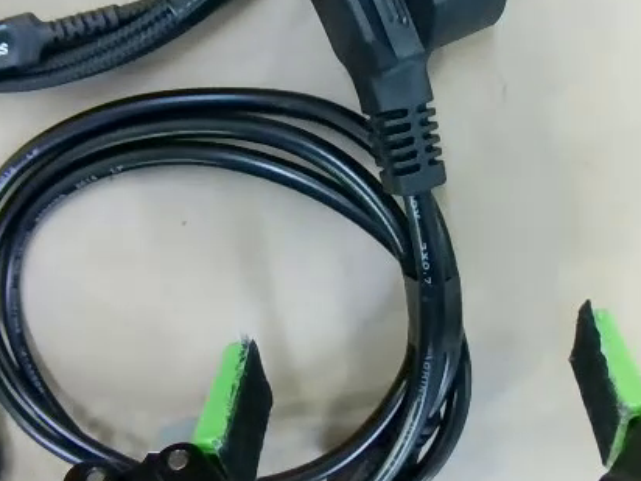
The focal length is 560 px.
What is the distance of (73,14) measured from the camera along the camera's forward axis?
14.2cm

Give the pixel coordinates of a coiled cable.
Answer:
(436, 287)

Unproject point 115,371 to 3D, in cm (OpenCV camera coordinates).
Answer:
(-7.2, 4.6, 18.6)

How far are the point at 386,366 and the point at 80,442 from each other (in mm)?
113

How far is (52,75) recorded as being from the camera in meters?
0.135

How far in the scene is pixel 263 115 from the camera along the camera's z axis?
148 mm

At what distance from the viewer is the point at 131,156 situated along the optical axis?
0.149 metres

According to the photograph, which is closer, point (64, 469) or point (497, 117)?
point (497, 117)

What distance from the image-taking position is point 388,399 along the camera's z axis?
0.154 m

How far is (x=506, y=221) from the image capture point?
155 mm

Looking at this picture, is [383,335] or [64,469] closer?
[383,335]

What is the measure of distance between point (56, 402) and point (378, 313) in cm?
12.3

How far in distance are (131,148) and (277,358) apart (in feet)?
0.259

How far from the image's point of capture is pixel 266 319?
6.79 inches

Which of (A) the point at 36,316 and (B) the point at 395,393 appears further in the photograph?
(A) the point at 36,316

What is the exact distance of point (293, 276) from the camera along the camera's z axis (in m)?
0.166

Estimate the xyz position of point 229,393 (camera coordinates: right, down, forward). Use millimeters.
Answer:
(-20, 34, 122)

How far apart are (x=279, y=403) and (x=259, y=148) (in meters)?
0.086
